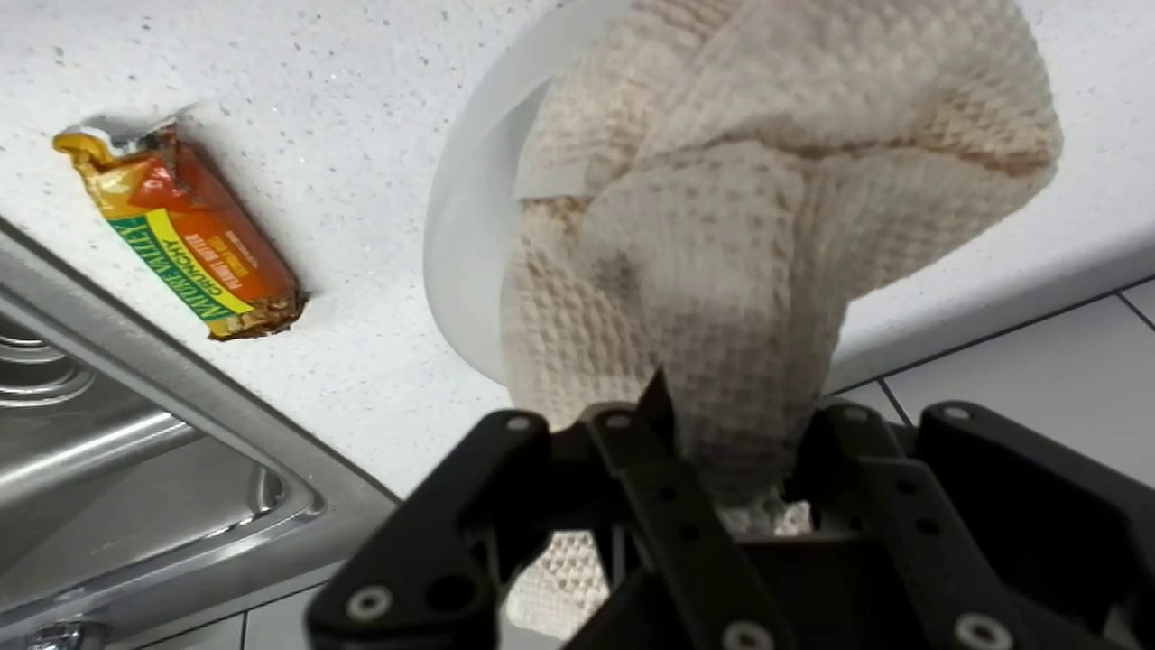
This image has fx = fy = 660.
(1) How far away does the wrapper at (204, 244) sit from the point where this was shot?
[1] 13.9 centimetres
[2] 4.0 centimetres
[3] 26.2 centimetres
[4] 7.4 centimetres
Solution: 3
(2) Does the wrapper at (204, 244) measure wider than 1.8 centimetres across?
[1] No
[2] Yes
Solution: 2
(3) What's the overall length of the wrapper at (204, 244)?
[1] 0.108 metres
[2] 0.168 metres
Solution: 1
